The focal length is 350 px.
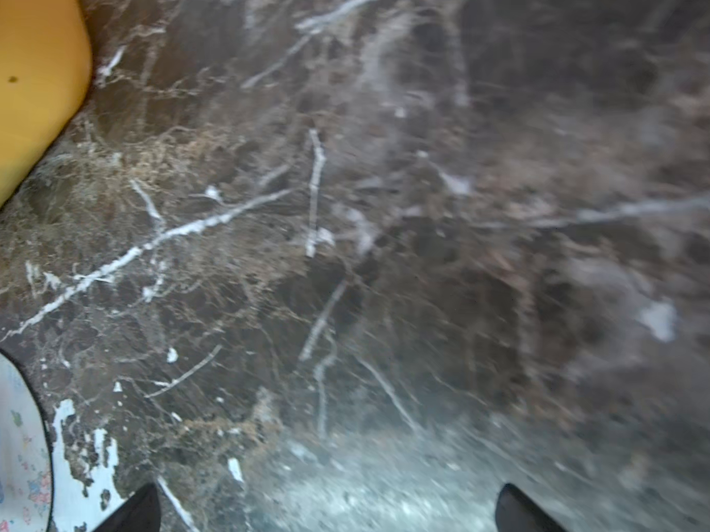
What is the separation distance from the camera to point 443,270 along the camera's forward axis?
144 mm

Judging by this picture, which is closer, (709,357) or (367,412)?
(709,357)

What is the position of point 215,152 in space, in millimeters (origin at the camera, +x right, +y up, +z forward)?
(-76, 57, 181)

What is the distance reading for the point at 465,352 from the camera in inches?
5.55

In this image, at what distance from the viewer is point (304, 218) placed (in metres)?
0.164

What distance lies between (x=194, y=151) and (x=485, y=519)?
21.2cm

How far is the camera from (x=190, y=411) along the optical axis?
0.186 metres

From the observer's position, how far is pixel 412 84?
14.8cm

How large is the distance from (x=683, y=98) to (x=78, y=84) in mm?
291

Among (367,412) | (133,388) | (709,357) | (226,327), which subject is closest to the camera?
(709,357)

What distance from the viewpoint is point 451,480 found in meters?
0.143

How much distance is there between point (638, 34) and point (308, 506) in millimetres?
217

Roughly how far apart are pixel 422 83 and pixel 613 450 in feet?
0.473

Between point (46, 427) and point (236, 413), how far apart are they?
0.173m

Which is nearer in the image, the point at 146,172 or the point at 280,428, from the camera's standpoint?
the point at 280,428

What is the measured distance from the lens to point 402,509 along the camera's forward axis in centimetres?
14.9

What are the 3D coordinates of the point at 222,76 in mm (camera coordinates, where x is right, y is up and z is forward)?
(-71, 94, 180)

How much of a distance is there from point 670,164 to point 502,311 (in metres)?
0.067

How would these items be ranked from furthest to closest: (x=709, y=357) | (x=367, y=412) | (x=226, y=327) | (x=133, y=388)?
(x=133, y=388) → (x=226, y=327) → (x=367, y=412) → (x=709, y=357)

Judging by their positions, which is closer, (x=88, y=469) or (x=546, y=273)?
(x=546, y=273)

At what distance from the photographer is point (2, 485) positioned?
0.797ft

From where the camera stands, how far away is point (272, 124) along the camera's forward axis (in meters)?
0.170

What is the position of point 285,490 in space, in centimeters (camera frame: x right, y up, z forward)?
(-3.5, -10.3, 16.7)
